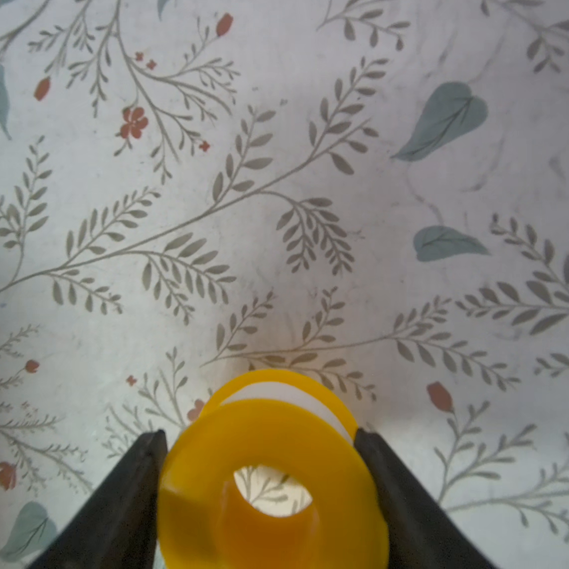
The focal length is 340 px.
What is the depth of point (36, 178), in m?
0.149
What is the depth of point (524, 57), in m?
0.113
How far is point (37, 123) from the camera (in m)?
0.150
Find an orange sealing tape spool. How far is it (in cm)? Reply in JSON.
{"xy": [274, 420], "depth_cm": 7.9}
